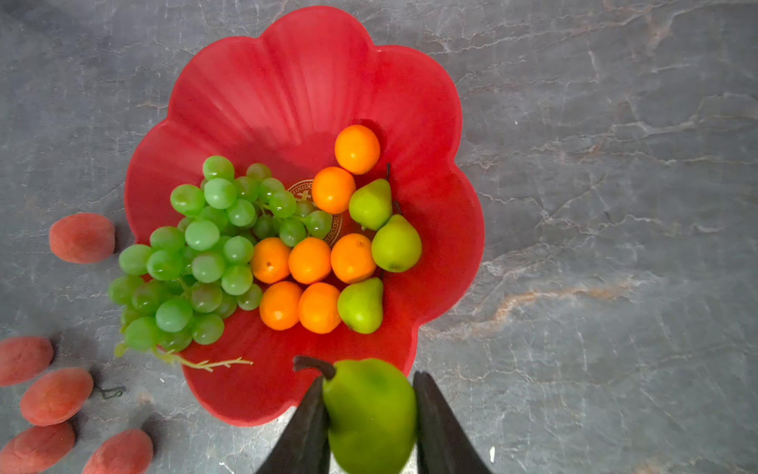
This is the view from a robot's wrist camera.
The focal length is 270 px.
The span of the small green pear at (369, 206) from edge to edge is 3 cm.
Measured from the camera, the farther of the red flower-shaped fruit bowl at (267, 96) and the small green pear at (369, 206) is the red flower-shaped fruit bowl.
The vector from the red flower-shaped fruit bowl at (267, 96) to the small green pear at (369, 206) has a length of 12 cm.
